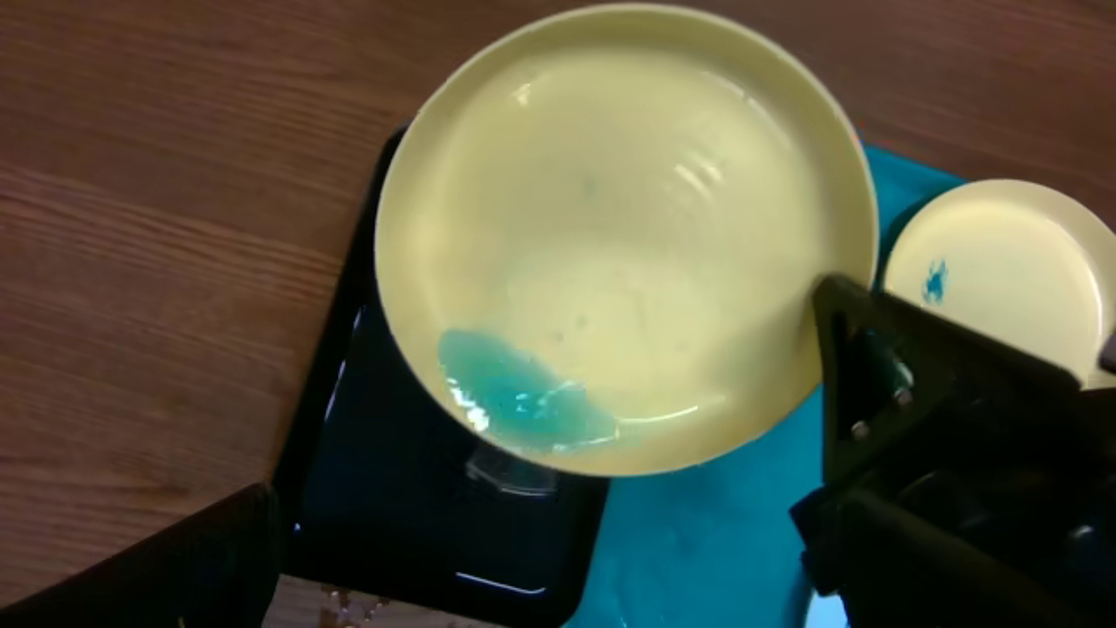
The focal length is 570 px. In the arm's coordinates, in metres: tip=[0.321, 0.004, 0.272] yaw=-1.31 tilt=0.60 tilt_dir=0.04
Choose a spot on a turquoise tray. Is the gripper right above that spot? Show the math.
Turquoise tray: at (694, 567)
Spot straight below the gripper: (505, 439)
Error right in the picture ≈ 0.134 m
Error up in the picture ≈ -0.094 m
Picture right, in the arm's axes = (cos(yaw), sin(yaw)) = (cos(-1.31), sin(-1.31)) = (0.258, -0.966)
Picture up, in the arm's axes = (-sin(yaw), cos(yaw)) = (0.966, 0.258)
Move = error right × picture right + error up × picture up = 0.134 × (0.258, -0.966) + (-0.094) × (0.966, 0.258) = (-0.056, -0.154) m
Target = tip + move = (0.321, 0.004) + (-0.056, -0.154) = (0.265, -0.150) m
Distance to move = √((-0.056)² + (-0.154)²) = 0.164 m
Lined up (within 0.02 m)? 0.164 ≥ 0.02, so no
